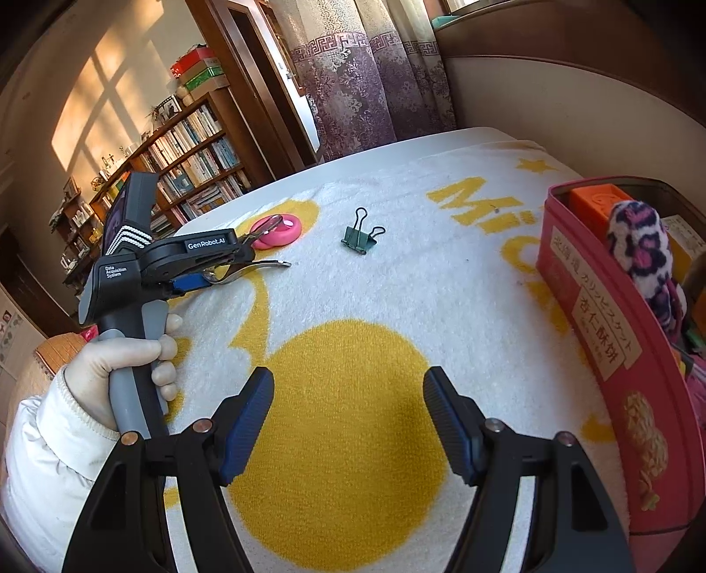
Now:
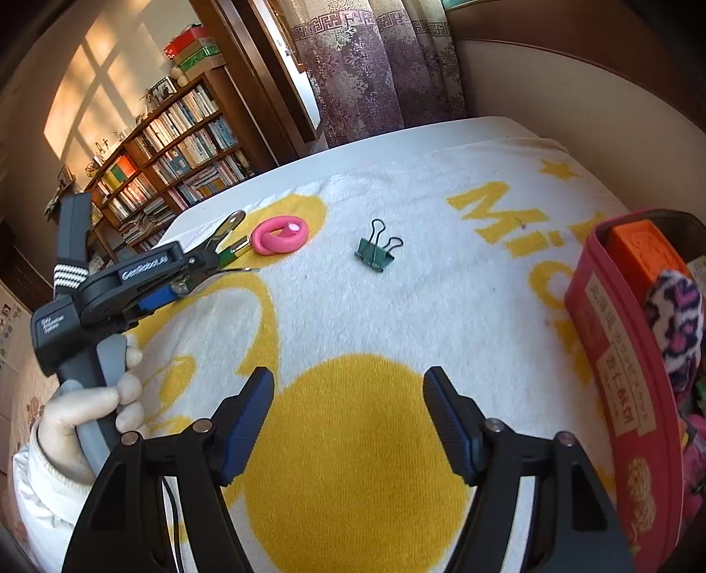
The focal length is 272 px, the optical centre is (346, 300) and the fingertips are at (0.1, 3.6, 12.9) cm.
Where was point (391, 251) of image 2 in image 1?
[374, 237]
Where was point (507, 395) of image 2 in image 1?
[483, 347]
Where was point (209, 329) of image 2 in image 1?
[206, 313]
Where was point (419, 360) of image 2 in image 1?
[396, 320]
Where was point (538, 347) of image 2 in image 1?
[512, 304]
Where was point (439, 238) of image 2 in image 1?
[418, 225]
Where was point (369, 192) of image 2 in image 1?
[358, 194]
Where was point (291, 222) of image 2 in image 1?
[286, 219]
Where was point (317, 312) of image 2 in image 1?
[306, 290]
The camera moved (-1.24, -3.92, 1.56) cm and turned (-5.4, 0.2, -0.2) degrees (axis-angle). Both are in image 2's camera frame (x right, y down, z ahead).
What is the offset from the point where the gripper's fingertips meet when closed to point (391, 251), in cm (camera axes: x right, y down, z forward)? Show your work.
Same point in image 1: (374, 237)
Lens distortion: small
Corrected for the turn = (374, 237) rotated by (5.4, -0.2, 0.2) degrees = (374, 209)
Shift in y = 209 - 251 = -42 px
Pixels from centre = 209 - 300 = -91 px
Depth = (focal length * move down - pixels from centre * move ahead) / shift = (272 * (-3.92) - (-91) * 1.56) / (-42) = (-1066.24 - (-141.96)) / (-42) = -924.28 / (-42) = 22.0 cm
Right of the camera = (x - centre x) * depth / focal length = (391 - 346) * 22.0 / 272 = 3.6 cm
Down from the camera = (y - centre y) * depth / focal length = (251 - 300) * 22.0 / 272 = -4.0 cm
Offset = (right, down, depth) - fingertips = (3.6, -4.0, 22.0) - (0.1, 3.6, 12.9) = (3.5, -7.6, 9.1) cm
Between the fingers? no
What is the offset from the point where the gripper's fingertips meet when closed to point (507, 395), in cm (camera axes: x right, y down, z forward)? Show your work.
Same point in image 1: (483, 347)
Lens distortion: too large to triangulate
Estimated depth: about 12.4 cm
Right of the camera: about 8.9 cm
Down from the camera: about 5.2 cm
Offset = (right, down, depth) - fingertips = (8.9, 5.2, 12.4) - (0.1, 3.6, 12.9) = (8.8, 1.6, -0.5) cm
Between the fingers? no
